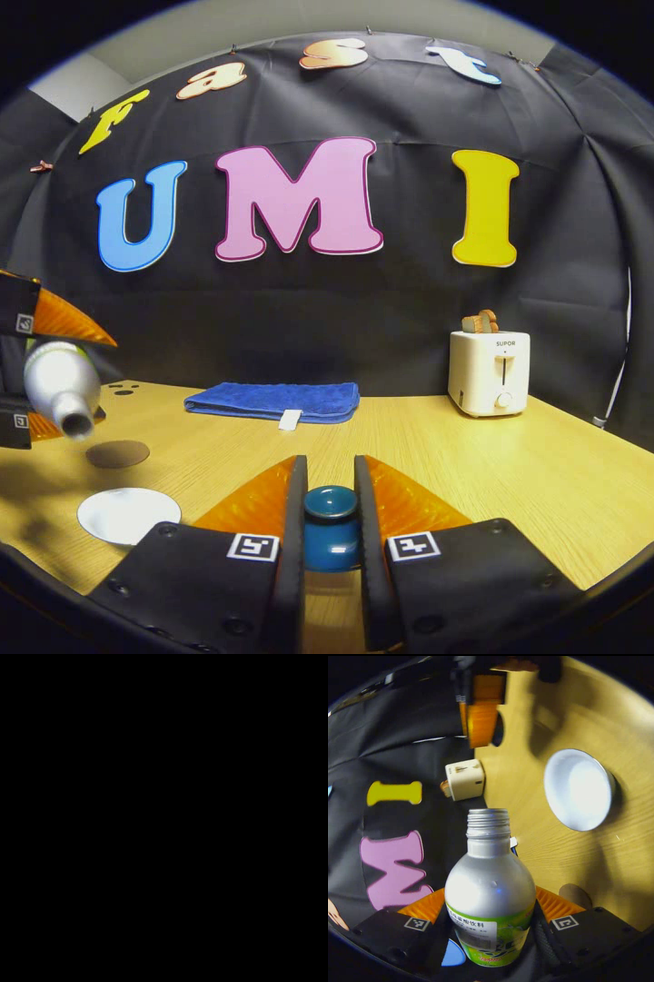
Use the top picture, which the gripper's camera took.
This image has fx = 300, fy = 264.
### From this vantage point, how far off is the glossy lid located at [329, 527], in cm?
I'd estimate 8.4 cm.

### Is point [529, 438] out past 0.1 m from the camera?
yes

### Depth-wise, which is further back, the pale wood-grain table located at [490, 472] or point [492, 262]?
It would be point [492, 262].

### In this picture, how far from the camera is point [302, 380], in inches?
27.4 in.

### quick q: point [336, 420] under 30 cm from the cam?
no

